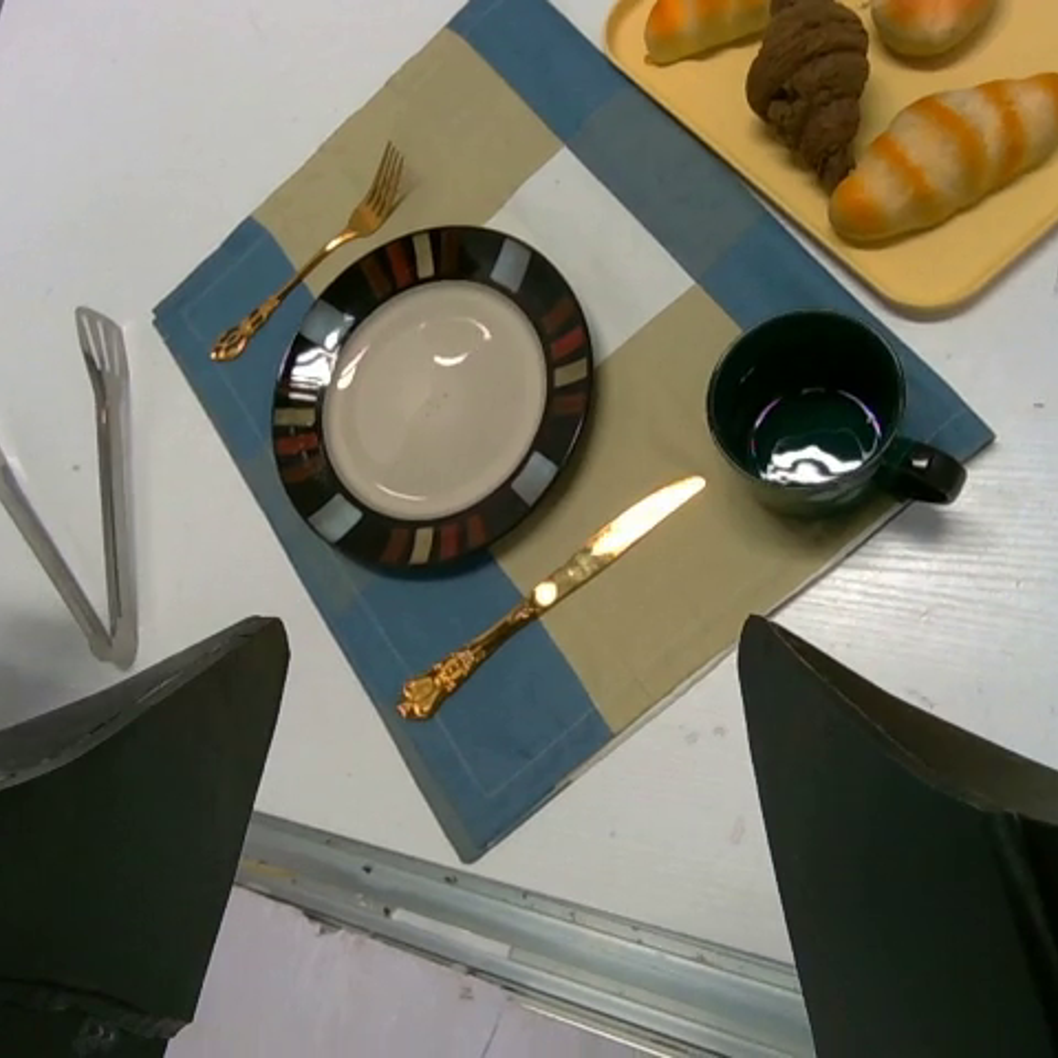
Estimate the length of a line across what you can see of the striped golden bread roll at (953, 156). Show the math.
True size ≈ 6.0 cm
Endpoints: (920, 99), (977, 198)
Size in the image = √((977 - 920)² + (198 - 99)²) = 114 px
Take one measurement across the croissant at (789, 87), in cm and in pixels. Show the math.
True size ≈ 6.1 cm
Endpoints: (748, 80), (859, 99)
Size in the image = √((859 - 748)² + (99 - 80)²) = 113 px
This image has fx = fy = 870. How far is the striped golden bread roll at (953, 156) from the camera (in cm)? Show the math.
Distance = focal length × true size / size in the image = 870 × 6.0 / 114 = 45.8 cm
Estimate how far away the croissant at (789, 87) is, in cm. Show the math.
Distance = focal length × true size / size in the image = 870 × 6.1 / 113 = 47.0 cm
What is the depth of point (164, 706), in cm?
10.1
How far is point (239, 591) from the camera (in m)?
0.589
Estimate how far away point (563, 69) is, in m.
0.573
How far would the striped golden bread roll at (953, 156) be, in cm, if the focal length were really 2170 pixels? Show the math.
Distance = focal length × true size / size in the image = 2170 × 6.0 / 114 = 114.2 cm
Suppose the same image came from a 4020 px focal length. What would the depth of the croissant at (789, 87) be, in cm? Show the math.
Distance = focal length × true size / size in the image = 4020 × 6.1 / 113 = 217.0 cm
